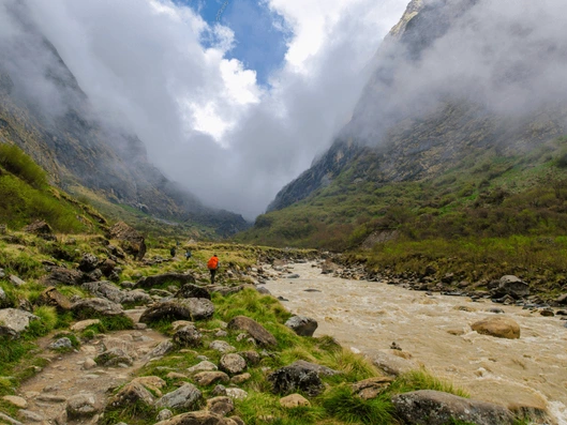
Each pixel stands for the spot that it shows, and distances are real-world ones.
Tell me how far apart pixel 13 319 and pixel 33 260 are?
22.4 feet

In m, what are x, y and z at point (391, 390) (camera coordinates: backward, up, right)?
(-6.11, -3.54, 2.15)

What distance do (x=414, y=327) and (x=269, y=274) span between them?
92.6 ft

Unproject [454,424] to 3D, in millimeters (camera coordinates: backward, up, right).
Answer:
(-5023, -3460, 2789)

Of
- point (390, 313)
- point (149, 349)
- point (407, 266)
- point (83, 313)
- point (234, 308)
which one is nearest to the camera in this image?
point (149, 349)

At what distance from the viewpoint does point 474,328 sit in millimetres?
15796

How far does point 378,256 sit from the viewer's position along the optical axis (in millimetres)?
50506

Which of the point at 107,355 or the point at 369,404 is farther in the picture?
the point at 107,355

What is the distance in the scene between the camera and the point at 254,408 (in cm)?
514

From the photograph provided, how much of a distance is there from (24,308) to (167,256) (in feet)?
103

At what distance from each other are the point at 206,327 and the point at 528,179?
9844 cm

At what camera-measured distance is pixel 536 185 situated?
68.3 meters

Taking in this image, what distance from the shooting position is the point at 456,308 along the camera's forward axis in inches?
822

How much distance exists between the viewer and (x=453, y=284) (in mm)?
29436

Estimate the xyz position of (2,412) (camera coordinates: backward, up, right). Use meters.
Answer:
(-4.16, -2.79, -3.90)

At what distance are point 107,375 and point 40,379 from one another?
1.16 m

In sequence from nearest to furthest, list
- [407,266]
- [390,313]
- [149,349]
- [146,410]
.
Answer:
1. [146,410]
2. [149,349]
3. [390,313]
4. [407,266]

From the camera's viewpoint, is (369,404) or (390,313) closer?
(369,404)

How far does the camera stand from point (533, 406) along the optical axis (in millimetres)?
7387

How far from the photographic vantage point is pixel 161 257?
110ft

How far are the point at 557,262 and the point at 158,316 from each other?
3114 centimetres

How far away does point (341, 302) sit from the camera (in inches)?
933
